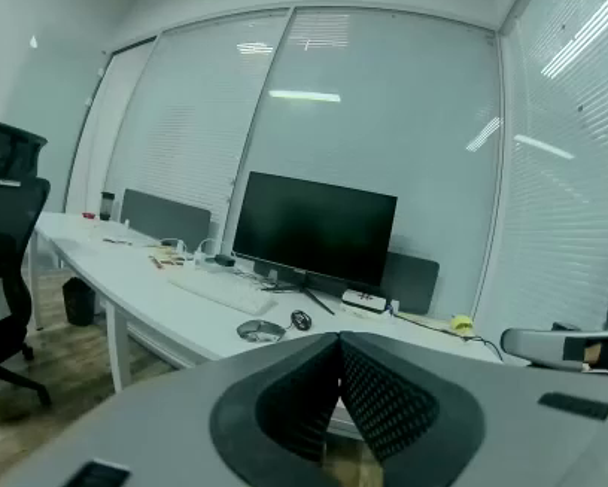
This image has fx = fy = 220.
Can you tell how far the black monitor at x=313, y=228 is from the camera?
33.8 inches or so.
Can you tell how far the spot at x=362, y=140 is from the camera?
37.5 inches or so.
Can you tell how far the spot at x=333, y=78 is from the camera?
38.7 inches or so.
Can you tell how far the spot at x=441, y=280 is from the camera?
34.3 inches or so.
Can you tell how far the spot at x=254, y=250 is from the camera?
36.1 inches or so.
Can you tell how far the spot at x=504, y=46 is from the camera?
26.1 inches or so.
Is the spot at x=333, y=67 at less than 60 inches from the camera?
Yep
distance from camera to the spot at x=321, y=115?
Depth: 39.6 inches.
